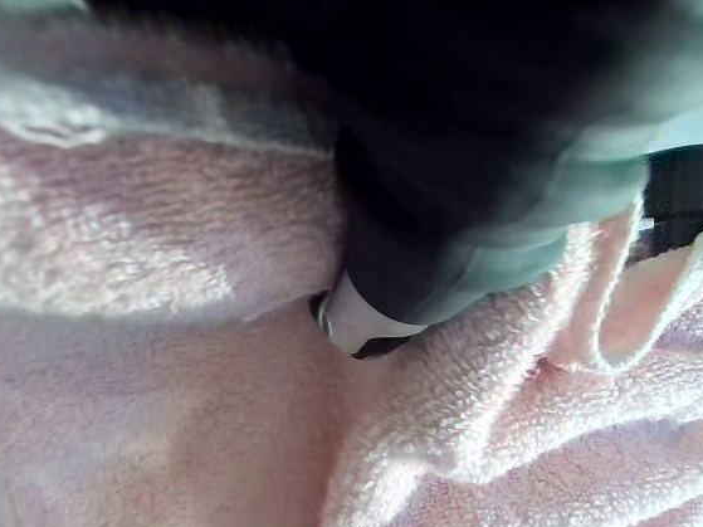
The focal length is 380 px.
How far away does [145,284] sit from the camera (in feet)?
0.295

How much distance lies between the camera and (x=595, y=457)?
10.9cm

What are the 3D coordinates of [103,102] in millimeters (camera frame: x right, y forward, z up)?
(-48, 75, 31)

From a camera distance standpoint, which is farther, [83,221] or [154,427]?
[154,427]

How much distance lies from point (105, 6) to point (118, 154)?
0.026 meters

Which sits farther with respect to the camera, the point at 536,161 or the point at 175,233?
the point at 175,233

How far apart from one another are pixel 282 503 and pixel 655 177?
0.166m

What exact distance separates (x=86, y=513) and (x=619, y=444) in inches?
6.37

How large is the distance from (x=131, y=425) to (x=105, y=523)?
3.1 cm

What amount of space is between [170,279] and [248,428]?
0.059m

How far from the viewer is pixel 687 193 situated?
5.01 inches

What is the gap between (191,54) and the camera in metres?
0.076

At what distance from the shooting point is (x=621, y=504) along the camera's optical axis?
0.105 meters

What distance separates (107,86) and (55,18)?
0.013 metres

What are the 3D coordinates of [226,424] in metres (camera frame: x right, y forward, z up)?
(-0.040, 0.120, -0.051)

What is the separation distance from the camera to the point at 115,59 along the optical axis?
0.074 meters

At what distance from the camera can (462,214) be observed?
6.5 centimetres

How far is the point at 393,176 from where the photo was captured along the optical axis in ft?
0.224

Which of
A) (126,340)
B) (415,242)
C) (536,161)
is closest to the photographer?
(536,161)

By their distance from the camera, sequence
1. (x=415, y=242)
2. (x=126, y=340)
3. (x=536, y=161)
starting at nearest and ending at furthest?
1. (x=536, y=161)
2. (x=415, y=242)
3. (x=126, y=340)

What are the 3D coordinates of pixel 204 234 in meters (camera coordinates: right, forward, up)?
(-0.034, 0.088, 0.007)

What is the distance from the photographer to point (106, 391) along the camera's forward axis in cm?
11.1

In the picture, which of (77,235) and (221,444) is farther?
(221,444)
